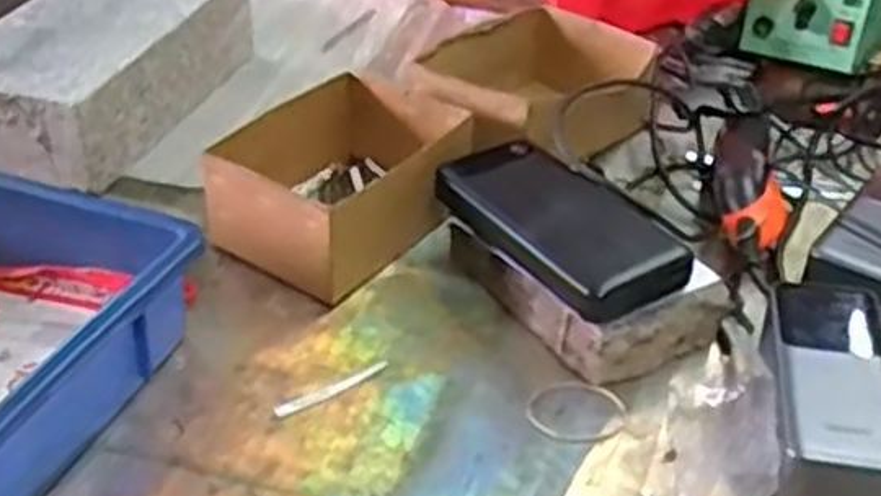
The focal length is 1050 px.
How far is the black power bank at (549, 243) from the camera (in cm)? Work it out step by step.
Edge pixels: (471, 153), (662, 299)
Real size ~ 14.2 cm
Size in the image = sqrt((662 - 471)**2 + (299 - 153)**2) = 240 px
Distance from the camera = focal length * real size / size in the image = 1050 * 14.2 / 240 = 62.1 cm
